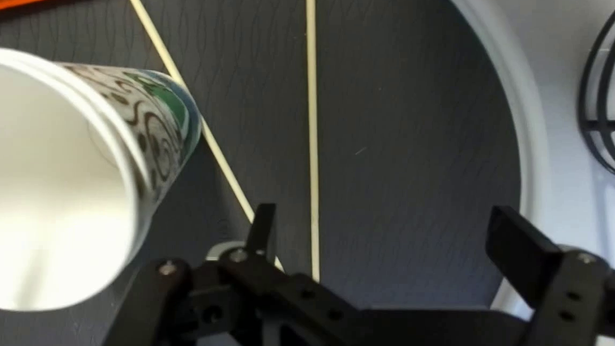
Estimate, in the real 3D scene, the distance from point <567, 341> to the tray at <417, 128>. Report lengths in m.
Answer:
0.192
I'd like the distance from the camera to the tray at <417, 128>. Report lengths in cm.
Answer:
25.6
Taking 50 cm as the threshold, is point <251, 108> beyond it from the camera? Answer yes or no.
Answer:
No
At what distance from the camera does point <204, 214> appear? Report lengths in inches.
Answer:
10.4
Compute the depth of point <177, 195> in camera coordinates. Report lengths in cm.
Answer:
25.8
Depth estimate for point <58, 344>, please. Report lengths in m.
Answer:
0.287
